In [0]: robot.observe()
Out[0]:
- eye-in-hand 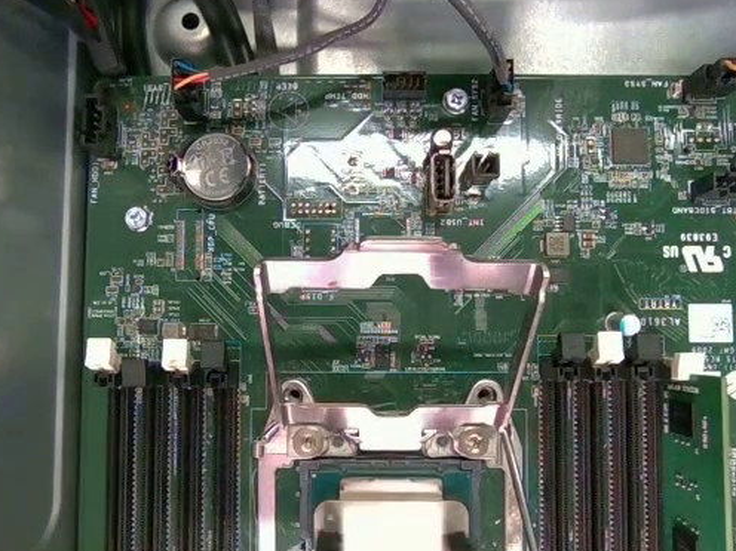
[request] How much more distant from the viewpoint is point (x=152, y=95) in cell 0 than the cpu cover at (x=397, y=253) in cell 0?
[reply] The camera's distance to point (x=152, y=95) in cell 0 is greater than its distance to the cpu cover at (x=397, y=253) in cell 0 by 6.1 cm.
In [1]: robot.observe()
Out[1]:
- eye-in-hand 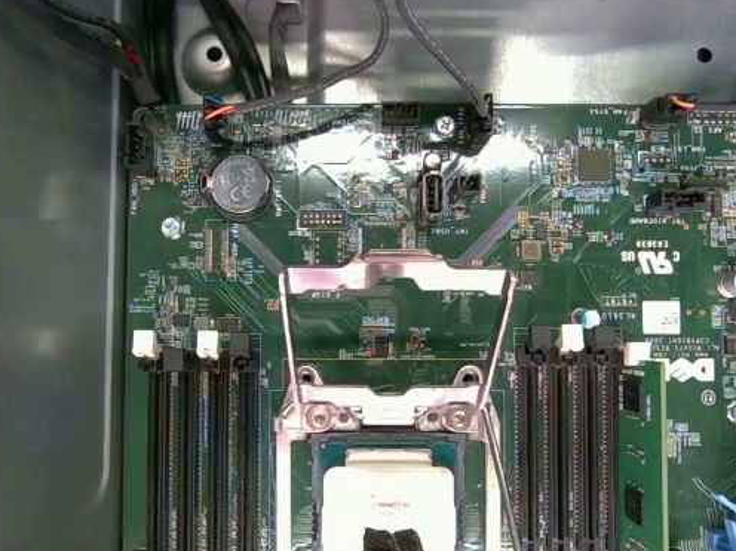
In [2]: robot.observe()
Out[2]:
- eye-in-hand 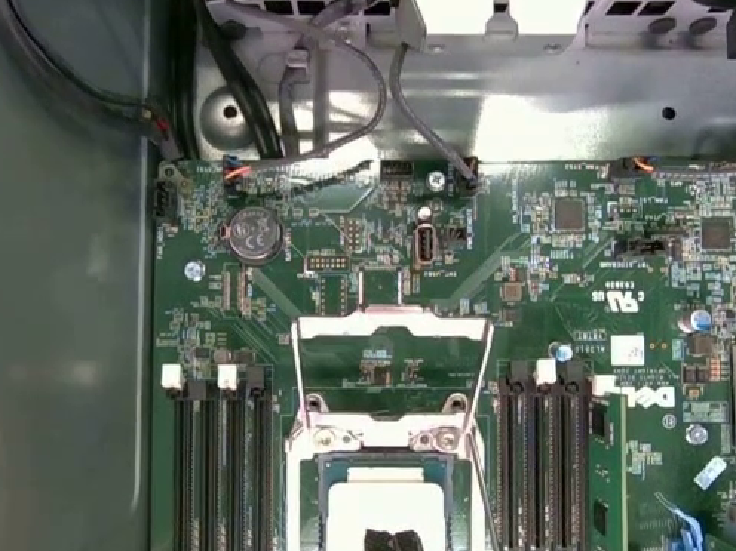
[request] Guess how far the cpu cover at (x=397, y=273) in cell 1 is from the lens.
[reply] The distance between the camera and the cpu cover at (x=397, y=273) in cell 1 comes out to 14.9 cm.
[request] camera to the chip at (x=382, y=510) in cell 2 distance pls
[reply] Relative to the camera, the chip at (x=382, y=510) in cell 2 sits at a depth of 21.2 cm.
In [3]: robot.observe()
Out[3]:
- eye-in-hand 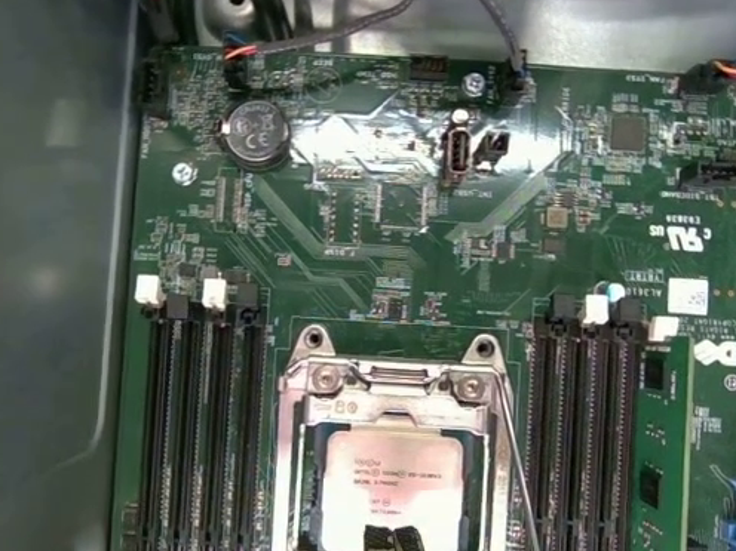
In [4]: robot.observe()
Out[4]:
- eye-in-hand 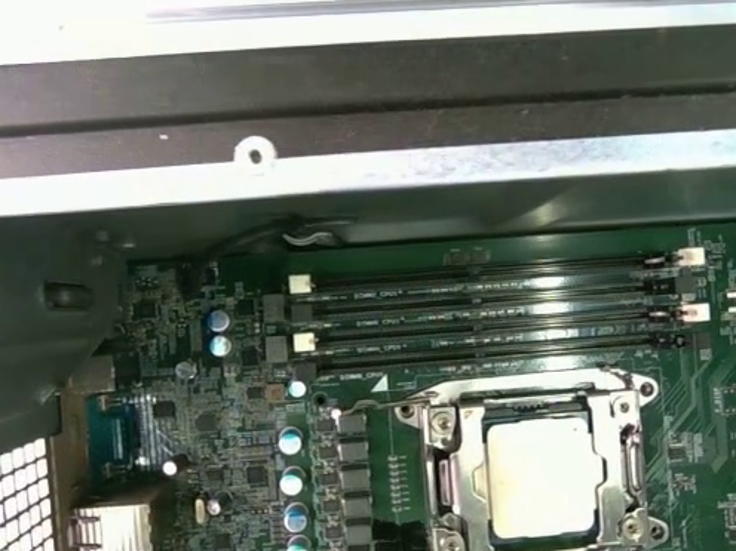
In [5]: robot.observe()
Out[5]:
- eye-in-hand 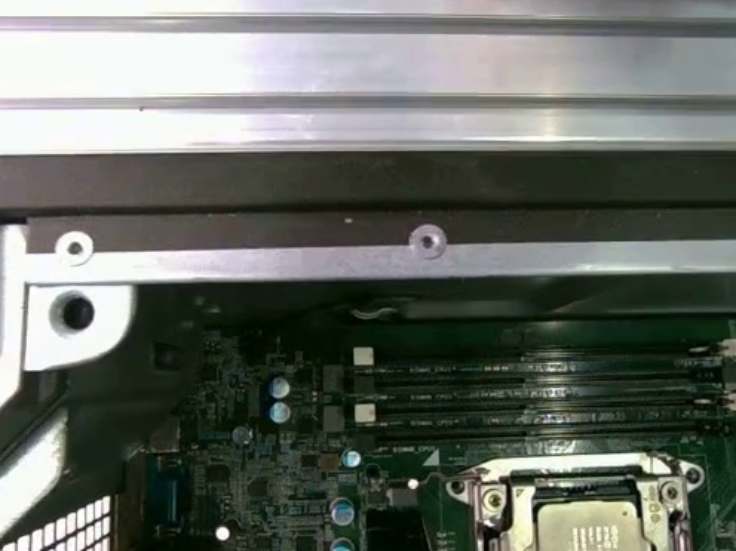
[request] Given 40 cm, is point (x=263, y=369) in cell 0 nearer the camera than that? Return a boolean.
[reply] true
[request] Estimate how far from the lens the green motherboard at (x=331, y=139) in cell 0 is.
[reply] From the look of it, the green motherboard at (x=331, y=139) in cell 0 is 17.8 cm from the camera.
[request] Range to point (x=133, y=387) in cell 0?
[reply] From where the picture was taken, point (x=133, y=387) in cell 0 is about 16.4 cm away.
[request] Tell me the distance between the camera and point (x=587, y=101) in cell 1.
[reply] The z-distance from the camera to point (x=587, y=101) in cell 1 is 22.4 cm.
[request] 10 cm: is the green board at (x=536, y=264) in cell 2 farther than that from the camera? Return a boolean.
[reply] true
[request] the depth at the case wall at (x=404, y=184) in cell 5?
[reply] The estimated depth of the case wall at (x=404, y=184) in cell 5 from the camera is 8.5 cm.
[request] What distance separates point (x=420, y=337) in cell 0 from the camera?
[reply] The scene depth at point (x=420, y=337) in cell 0 is 17.1 cm.
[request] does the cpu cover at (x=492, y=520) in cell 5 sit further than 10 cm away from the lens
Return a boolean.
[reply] true
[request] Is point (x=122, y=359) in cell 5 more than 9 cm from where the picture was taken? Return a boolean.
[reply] true
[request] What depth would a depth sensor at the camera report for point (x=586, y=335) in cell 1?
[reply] The camera is separated from point (x=586, y=335) in cell 1 by 18.8 cm.
